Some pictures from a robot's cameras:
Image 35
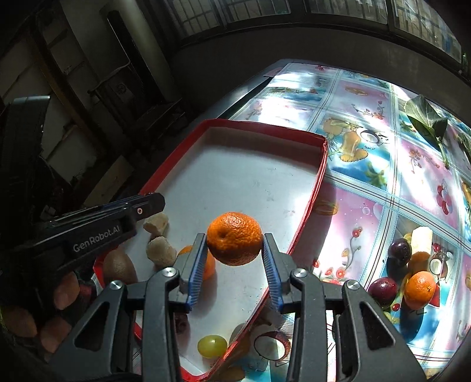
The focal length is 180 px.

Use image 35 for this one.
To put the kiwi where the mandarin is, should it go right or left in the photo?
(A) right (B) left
(A) right
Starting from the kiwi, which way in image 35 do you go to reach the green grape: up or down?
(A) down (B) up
(A) down
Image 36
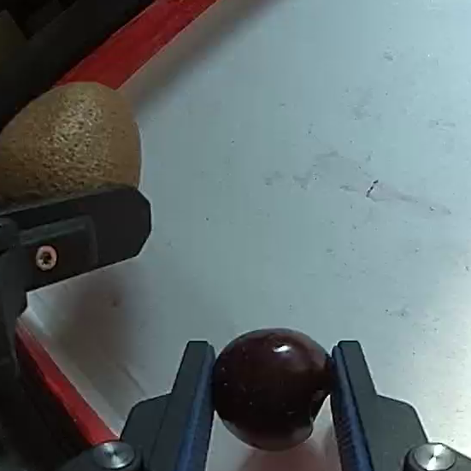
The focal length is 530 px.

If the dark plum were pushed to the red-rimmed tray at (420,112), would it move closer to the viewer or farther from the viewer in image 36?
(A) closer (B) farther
(B) farther
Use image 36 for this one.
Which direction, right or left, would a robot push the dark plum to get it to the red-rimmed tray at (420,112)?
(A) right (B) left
(A) right
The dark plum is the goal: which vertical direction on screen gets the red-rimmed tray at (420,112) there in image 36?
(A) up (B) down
(B) down
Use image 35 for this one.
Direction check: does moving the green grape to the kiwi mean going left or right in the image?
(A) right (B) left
(B) left
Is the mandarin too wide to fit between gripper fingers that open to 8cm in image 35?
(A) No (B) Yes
(A) No
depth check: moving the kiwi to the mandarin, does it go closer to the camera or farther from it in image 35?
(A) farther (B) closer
(B) closer
